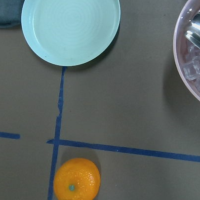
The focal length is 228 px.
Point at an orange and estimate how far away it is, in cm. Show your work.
Pixel: (77, 179)
Endpoints: (54, 178), (100, 178)
Size in pixels = 100 − 54 = 46 px
Physical size ≈ 7.4 cm
Depth = focal length × physical size / size in pixels = 228 × 7.4 / 46 = 36.7 cm
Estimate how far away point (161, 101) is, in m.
0.400
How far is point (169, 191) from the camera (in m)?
0.386
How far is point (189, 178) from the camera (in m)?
0.383
